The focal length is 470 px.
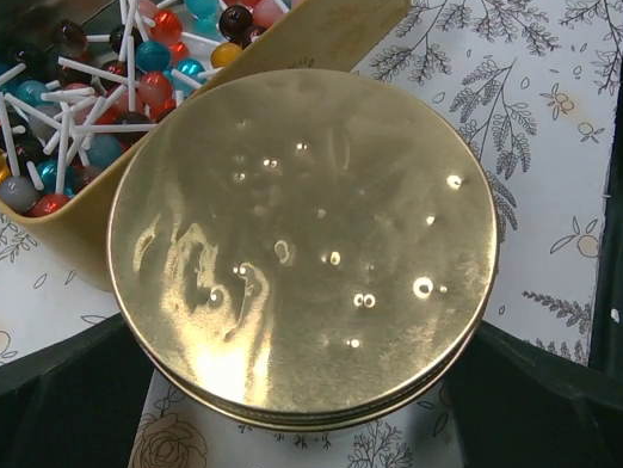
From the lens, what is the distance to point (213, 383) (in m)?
0.084

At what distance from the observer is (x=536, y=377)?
0.087 metres

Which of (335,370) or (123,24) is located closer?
(335,370)

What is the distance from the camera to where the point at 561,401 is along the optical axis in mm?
78

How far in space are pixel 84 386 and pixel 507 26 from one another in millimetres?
218

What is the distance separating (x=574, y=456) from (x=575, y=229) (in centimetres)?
11.2

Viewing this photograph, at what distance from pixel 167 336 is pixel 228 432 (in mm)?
66

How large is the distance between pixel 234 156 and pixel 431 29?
0.150 metres

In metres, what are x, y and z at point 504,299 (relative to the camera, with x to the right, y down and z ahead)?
(0.064, 0.022, 0.156)

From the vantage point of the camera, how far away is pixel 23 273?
0.166 metres

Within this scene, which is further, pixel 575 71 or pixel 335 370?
pixel 575 71

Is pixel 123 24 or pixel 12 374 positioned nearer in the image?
pixel 12 374

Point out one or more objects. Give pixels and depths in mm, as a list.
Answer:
- round gold lid (302, 245): 96 mm

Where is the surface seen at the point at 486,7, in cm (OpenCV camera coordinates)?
(8.0, -10.3, 21.9)

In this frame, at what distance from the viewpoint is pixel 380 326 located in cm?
8.7

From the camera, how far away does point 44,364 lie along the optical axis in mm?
89

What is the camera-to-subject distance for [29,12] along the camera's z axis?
196 millimetres

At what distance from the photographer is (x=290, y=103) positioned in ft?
0.365
